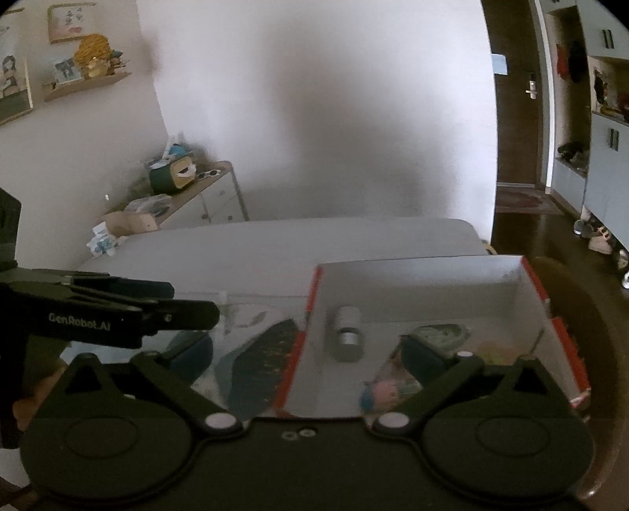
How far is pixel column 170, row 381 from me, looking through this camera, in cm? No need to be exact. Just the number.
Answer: 7
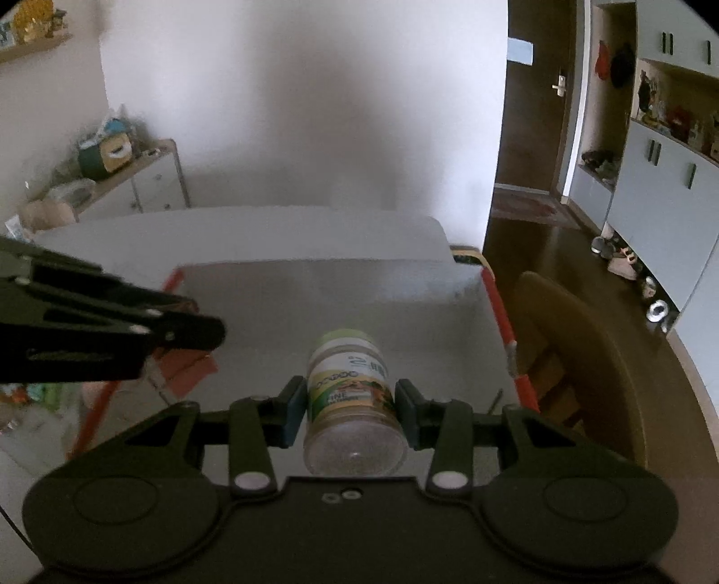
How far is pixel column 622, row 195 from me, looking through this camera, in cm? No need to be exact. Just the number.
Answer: 151
